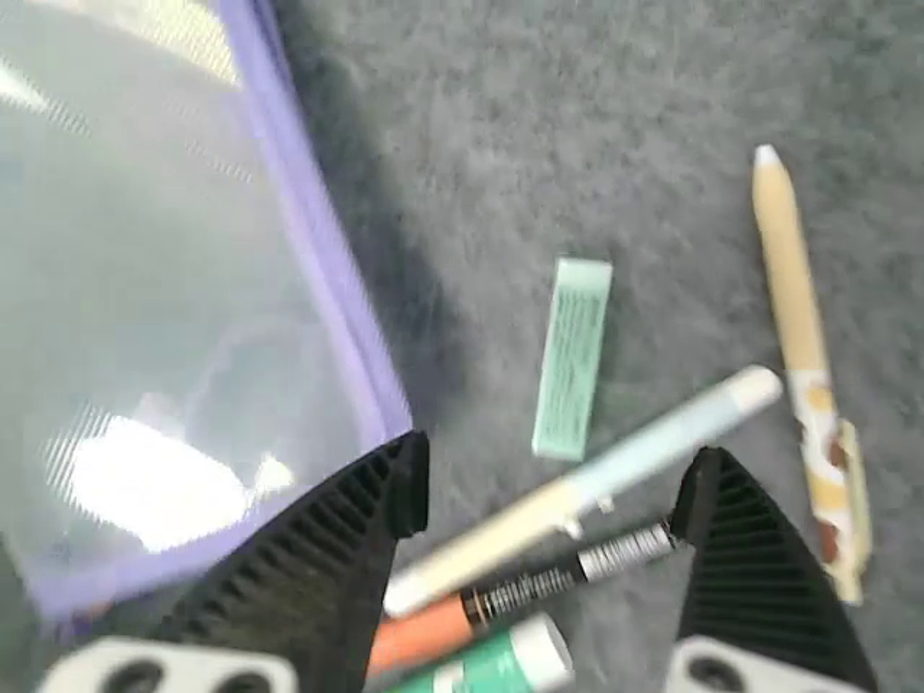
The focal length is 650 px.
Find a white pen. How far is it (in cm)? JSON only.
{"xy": [635, 455], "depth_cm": 19.9}
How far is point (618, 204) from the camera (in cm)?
20.4
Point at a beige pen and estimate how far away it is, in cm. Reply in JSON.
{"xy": [794, 303], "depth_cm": 19.7}
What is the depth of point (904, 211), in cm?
20.0
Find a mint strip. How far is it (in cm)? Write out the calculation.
Position in the image: (573, 357)
Endpoints: (542, 355), (600, 363)
Size in pixels = √((600 − 542)² + (363 − 355)²) = 59 px
Actual size ≈ 1.7 cm
Depth = focal length × actual size / size in pixels = 650 × 1.7 / 59 = 18.7 cm
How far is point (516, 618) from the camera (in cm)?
21.3
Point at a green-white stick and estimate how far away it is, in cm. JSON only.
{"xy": [498, 657], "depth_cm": 20.5}
